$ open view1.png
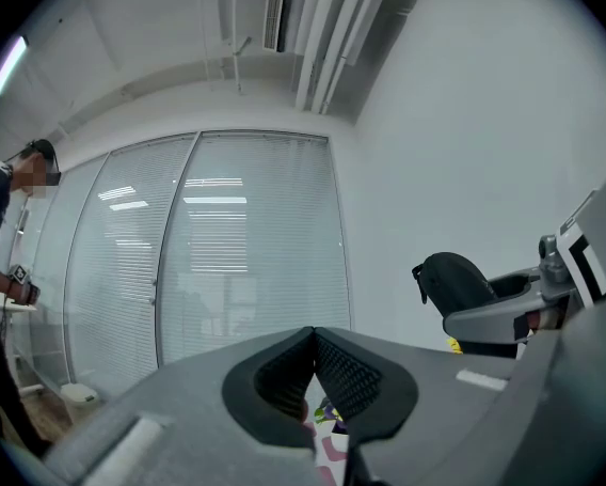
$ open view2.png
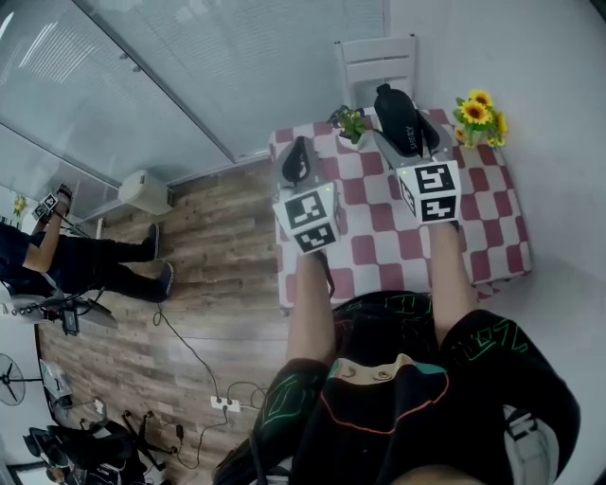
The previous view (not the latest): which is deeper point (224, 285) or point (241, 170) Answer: Point (241, 170) is deeper.
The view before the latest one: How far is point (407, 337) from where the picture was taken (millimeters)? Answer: 678 mm from the camera.
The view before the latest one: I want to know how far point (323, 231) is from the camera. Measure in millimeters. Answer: I'd say 940 mm.
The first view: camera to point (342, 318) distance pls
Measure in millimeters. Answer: Point (342, 318) sits about 785 mm away.
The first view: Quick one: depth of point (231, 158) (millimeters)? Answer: I'd estimate 1027 mm.
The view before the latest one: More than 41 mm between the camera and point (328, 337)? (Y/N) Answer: Y
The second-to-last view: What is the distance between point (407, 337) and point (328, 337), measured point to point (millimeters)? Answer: I get 918 mm.
